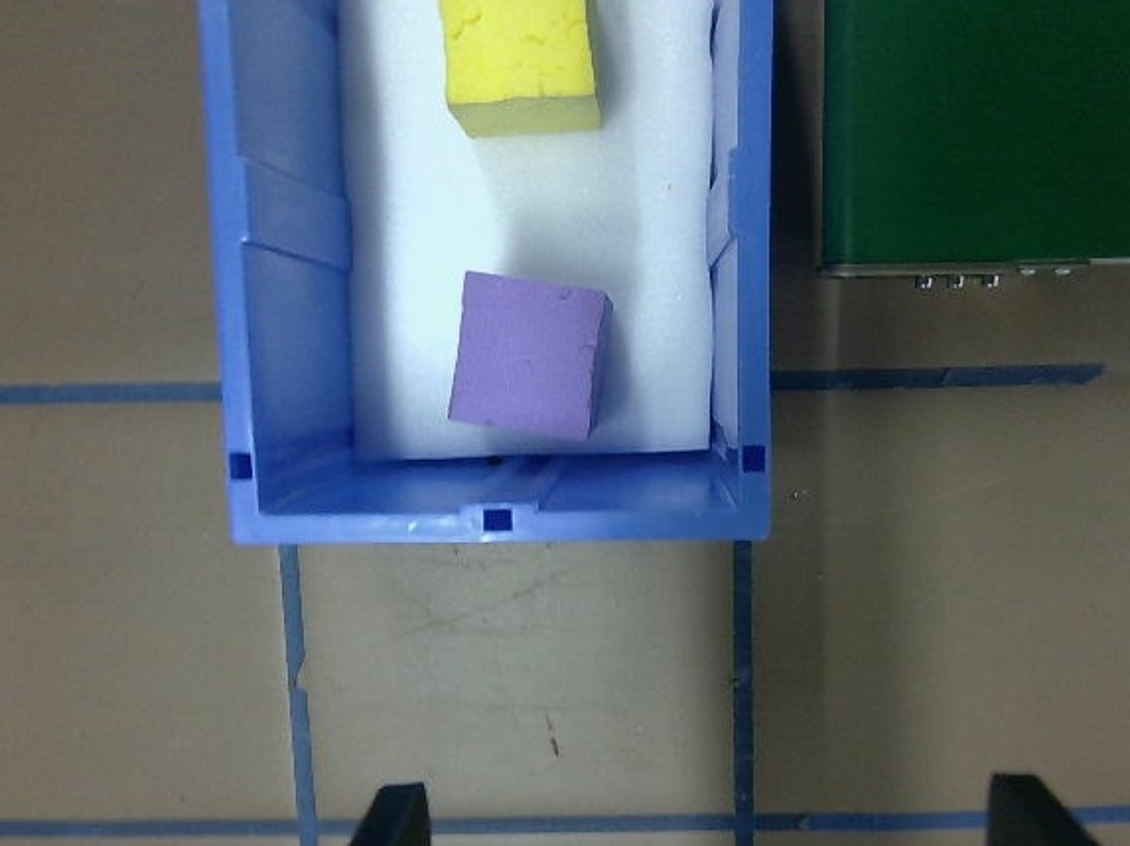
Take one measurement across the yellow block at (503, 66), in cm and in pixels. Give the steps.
Real size ≈ 5.8 cm
Opposite edges: (447, 70), (592, 60)
Size in pixels = √((592 − 447)² + (70 − 60)²) = 145 px
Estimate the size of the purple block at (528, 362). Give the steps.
Real size ≈ 6.3 cm
Opposite edges: (519, 432), (539, 280)
Size in pixels = √((539 − 519)² + (432 − 280)²) = 153 px
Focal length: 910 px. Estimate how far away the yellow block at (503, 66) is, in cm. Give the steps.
Distance from the camera = focal length × real size ÷ size in pixels = 910 × 5.8 ÷ 145 = 36.4 cm
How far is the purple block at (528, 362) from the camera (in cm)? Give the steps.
Distance from the camera = focal length × real size ÷ size in pixels = 910 × 6.3 ÷ 153 = 37.5 cm
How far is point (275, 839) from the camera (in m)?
0.514
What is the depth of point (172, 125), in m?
0.461
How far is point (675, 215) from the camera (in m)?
0.427
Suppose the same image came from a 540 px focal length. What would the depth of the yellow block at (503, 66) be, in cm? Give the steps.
Distance from the camera = focal length × real size ÷ size in pixels = 540 × 5.8 ÷ 145 = 21.6 cm
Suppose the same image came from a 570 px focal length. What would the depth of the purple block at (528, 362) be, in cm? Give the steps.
Distance from the camera = focal length × real size ÷ size in pixels = 570 × 6.3 ÷ 153 = 23.5 cm
